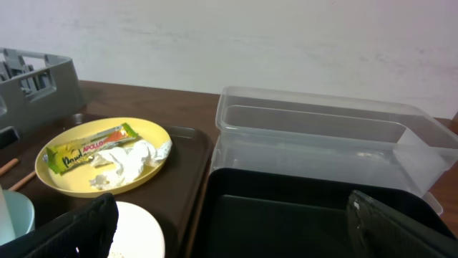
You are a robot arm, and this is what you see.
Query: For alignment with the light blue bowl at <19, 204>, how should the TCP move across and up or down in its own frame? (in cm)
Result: left 20.6; down 9.2
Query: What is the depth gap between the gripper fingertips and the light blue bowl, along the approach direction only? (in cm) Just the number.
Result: 10.2
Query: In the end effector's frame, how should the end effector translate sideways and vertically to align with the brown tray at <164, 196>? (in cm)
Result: left 8.3; down 13.9
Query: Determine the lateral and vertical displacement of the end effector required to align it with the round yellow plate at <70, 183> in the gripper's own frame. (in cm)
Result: left 21.0; down 12.3
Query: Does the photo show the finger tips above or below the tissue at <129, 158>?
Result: below
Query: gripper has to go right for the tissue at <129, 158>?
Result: no
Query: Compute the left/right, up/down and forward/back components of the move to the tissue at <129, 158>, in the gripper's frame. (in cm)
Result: left 14.4; down 11.0; forward 21.8
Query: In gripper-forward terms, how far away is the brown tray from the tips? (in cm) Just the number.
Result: 17.0
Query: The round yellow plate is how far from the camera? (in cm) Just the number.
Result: 30.7
